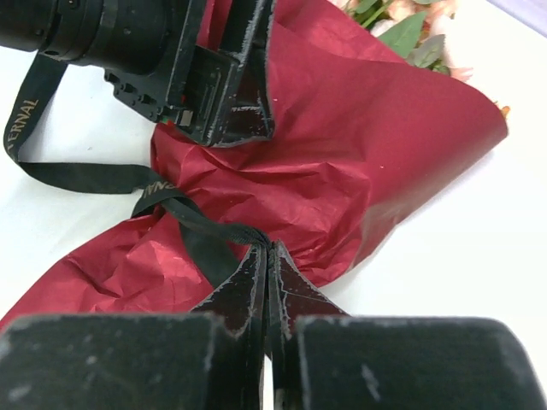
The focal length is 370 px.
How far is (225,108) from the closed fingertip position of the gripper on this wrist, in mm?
91

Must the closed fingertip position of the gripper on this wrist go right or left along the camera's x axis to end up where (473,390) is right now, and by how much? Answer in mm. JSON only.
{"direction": "right", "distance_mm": 19}

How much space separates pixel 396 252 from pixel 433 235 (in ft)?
0.129

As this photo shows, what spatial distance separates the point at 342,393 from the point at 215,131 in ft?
0.623

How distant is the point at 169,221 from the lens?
0.826 ft

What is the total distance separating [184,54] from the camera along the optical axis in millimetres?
192

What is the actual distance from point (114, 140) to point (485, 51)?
0.391 m

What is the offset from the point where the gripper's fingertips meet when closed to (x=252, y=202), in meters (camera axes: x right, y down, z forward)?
(-0.012, -0.019, 0.107)

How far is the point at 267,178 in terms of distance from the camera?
0.855ft

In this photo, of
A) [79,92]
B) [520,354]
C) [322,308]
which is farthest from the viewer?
[79,92]

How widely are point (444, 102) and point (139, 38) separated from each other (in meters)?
0.201

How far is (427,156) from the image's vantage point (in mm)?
258

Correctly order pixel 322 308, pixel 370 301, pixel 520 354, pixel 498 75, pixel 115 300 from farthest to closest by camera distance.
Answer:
1. pixel 498 75
2. pixel 370 301
3. pixel 115 300
4. pixel 322 308
5. pixel 520 354

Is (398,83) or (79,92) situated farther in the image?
(79,92)

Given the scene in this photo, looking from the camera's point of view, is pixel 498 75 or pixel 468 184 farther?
pixel 498 75

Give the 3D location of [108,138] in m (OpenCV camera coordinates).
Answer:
(-0.136, -0.055, 0.304)

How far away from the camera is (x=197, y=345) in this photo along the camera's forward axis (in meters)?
0.032

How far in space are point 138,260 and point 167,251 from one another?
0.019m

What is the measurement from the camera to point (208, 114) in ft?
0.671

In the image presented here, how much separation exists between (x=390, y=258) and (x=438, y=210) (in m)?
0.066

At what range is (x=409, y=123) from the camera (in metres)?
0.255

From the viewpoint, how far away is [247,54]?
195 mm

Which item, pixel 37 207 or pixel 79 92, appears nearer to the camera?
pixel 37 207

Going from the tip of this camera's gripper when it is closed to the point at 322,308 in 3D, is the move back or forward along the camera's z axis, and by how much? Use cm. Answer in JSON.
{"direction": "back", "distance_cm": 7.0}

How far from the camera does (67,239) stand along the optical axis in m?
0.273

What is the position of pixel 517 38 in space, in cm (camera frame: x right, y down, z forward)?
(27.4, -18.7, 41.4)

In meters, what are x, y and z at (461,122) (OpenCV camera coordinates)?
(0.133, -0.058, 0.261)
